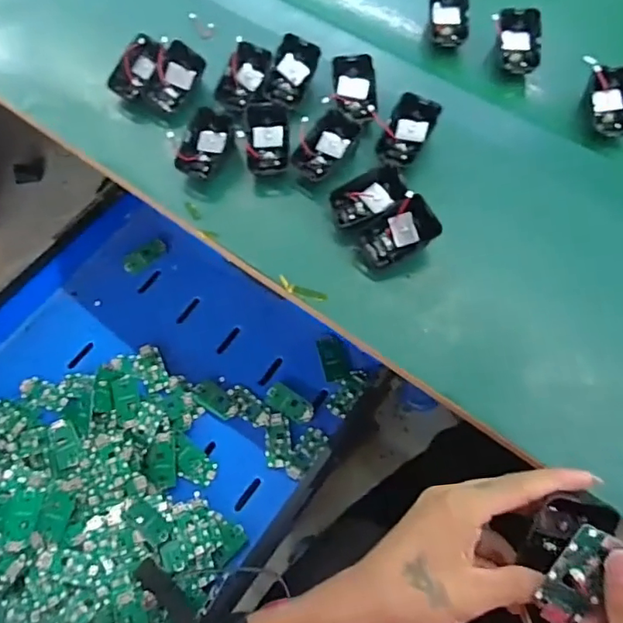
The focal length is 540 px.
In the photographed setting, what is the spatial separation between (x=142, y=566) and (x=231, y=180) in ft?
1.40

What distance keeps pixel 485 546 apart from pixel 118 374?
49.4 cm

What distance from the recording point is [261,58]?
21.64 inches

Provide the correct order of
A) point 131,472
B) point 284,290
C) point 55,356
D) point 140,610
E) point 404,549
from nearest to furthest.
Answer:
point 404,549 → point 284,290 → point 140,610 → point 131,472 → point 55,356

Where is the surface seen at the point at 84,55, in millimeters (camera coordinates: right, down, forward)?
(-278, -312, 637)

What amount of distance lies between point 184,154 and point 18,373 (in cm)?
38.5

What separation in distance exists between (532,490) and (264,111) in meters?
0.40

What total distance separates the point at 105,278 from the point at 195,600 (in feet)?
1.41

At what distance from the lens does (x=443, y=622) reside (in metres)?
0.31

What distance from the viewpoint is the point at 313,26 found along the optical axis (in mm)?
610

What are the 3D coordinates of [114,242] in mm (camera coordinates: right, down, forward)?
(-289, -101, 767)

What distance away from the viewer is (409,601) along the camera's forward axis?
31.2 centimetres

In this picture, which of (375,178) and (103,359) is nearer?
(375,178)

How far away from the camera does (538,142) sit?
55.8 centimetres

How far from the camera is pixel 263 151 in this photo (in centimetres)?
53.2

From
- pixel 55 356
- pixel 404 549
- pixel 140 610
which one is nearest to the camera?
pixel 404 549

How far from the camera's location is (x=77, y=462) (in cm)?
62.6

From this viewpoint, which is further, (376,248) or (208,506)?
(208,506)

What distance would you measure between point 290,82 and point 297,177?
0.12m

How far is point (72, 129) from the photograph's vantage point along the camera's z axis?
0.57 m

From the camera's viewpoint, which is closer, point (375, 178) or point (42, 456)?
point (375, 178)

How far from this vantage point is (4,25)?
25.61 inches

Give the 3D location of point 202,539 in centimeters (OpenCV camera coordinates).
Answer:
(-12.4, 25.7, 60.0)
